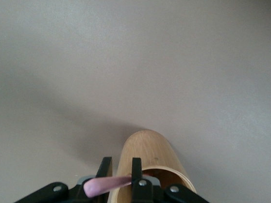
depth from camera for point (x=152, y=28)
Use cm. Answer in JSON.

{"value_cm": 27.8}

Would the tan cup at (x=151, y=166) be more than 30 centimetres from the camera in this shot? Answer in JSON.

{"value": false}

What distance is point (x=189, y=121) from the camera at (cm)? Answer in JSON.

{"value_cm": 29.5}

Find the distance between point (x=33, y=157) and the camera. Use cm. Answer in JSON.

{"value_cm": 30.2}

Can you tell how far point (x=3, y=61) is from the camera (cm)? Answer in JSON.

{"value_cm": 28.4}

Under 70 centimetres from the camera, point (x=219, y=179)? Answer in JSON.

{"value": true}

